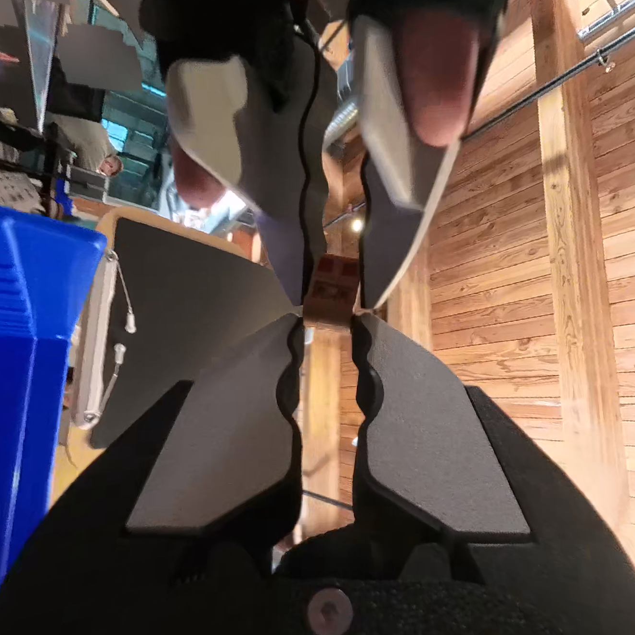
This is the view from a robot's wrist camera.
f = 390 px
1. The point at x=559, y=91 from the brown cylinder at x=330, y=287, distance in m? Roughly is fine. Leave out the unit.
2.7
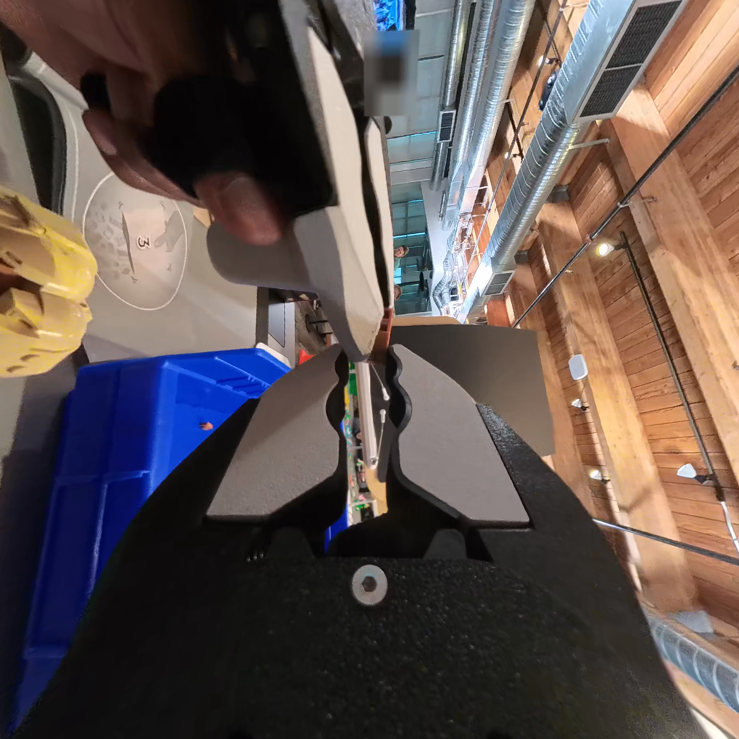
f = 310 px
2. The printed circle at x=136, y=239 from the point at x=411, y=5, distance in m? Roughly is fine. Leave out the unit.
6.4
